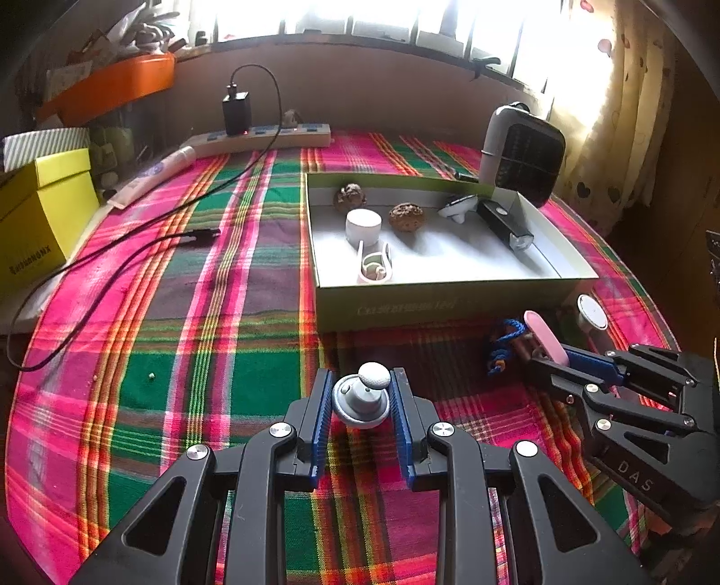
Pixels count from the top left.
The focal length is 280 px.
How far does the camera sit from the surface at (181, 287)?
Its depth is about 0.167 meters.
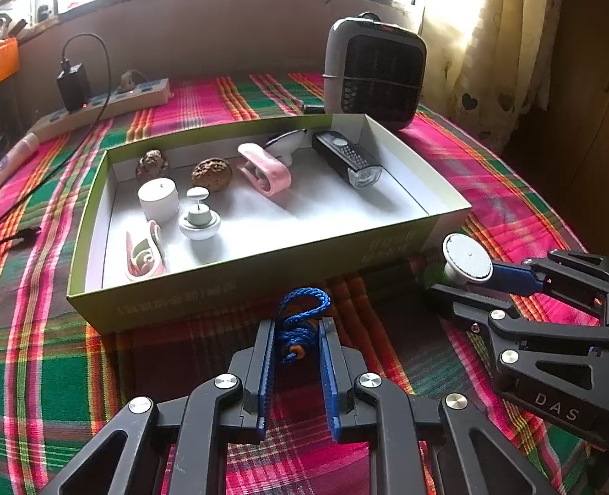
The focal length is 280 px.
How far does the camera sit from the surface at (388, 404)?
Its depth is about 0.067 meters.
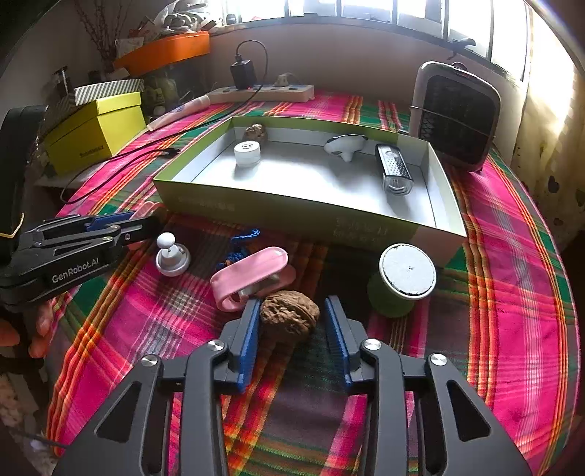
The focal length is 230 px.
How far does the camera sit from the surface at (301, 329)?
Its depth is about 0.101 meters.
